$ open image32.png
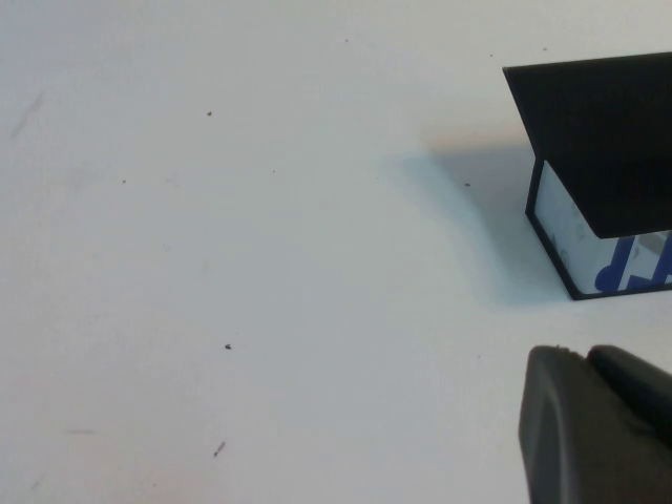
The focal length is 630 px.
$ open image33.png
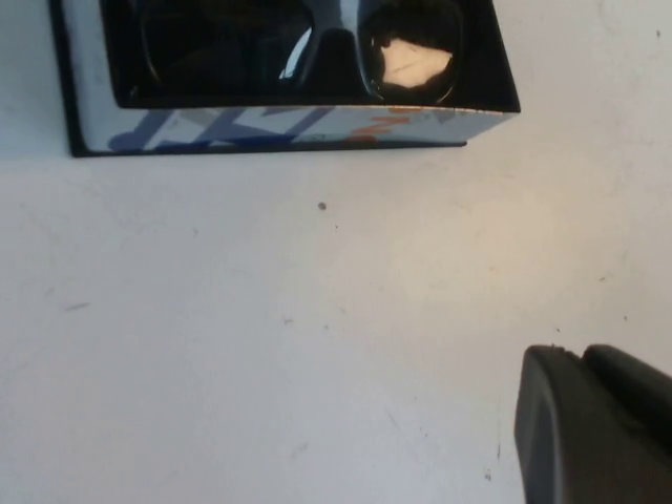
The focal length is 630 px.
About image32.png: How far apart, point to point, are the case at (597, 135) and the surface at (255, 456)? around 21.4 centimetres
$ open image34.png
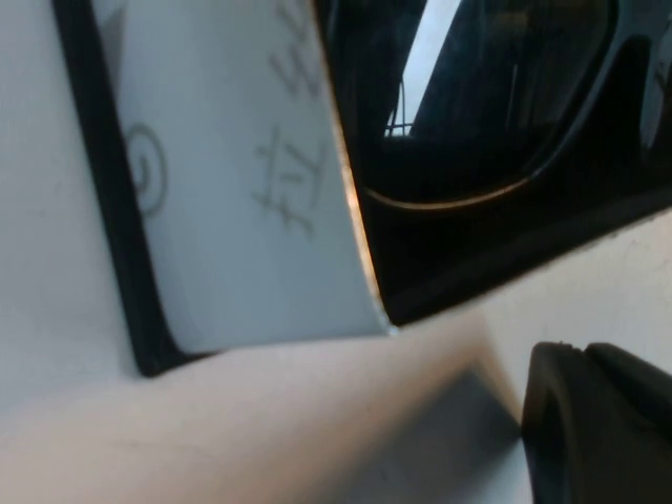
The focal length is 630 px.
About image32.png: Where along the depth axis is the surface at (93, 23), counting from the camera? around 57.3 centimetres
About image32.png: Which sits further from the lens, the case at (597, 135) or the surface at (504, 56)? the surface at (504, 56)
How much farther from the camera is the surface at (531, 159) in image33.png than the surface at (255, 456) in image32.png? 5.3 centimetres
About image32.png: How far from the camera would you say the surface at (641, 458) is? around 7.7 centimetres
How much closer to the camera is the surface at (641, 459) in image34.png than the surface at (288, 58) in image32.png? 42.0 centimetres
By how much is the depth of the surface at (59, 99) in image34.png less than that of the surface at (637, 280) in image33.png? 24.2 centimetres
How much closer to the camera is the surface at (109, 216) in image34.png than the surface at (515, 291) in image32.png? 22.3 centimetres
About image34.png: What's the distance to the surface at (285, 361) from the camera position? around 9.8 centimetres
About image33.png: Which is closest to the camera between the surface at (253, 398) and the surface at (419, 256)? the surface at (253, 398)
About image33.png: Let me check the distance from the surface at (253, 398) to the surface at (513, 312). around 13.0 centimetres
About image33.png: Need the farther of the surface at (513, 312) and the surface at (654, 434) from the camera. the surface at (513, 312)
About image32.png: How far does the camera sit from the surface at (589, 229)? around 27.8 centimetres
